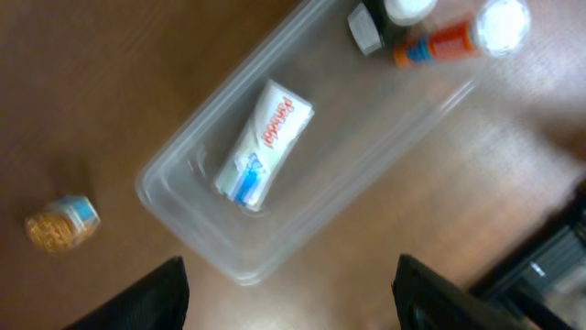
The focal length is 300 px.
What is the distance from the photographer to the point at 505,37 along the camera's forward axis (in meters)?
0.188

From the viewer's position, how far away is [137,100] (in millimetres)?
315

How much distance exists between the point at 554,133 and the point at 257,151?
35.0cm

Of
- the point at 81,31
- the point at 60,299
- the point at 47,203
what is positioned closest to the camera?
the point at 81,31

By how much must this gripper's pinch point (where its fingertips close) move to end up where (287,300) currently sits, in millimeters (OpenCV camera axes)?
(-9, 139, 285)

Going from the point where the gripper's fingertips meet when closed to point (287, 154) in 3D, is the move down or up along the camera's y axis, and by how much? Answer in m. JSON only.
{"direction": "up", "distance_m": 0.046}

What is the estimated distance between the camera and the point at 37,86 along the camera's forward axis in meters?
0.306

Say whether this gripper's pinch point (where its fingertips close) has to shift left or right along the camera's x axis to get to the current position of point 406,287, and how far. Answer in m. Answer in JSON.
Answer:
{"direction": "right", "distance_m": 0.034}

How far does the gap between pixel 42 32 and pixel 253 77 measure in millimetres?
214

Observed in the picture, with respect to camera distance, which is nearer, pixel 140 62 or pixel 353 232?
pixel 140 62

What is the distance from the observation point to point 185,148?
329 mm

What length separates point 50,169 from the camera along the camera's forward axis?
32.6 centimetres

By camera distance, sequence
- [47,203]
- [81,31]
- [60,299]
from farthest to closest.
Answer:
[60,299] → [47,203] → [81,31]

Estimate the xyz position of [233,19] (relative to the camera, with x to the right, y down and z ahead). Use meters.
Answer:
(-0.062, -0.149, 0.302)

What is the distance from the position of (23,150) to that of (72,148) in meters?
0.052

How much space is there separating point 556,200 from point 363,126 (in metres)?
0.269

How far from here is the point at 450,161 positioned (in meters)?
0.350

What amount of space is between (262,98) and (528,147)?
1.050 ft

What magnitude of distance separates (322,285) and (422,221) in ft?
0.488

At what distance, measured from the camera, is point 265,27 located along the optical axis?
1.000 feet

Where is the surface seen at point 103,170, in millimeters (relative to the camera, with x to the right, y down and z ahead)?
(-214, 6, 330)

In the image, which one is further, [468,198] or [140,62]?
[468,198]

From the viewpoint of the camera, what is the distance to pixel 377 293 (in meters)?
0.386

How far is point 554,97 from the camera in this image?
339 millimetres

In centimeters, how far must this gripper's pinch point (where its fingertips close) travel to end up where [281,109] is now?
21.4

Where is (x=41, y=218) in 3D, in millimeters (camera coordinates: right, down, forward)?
(-247, 52, 287)
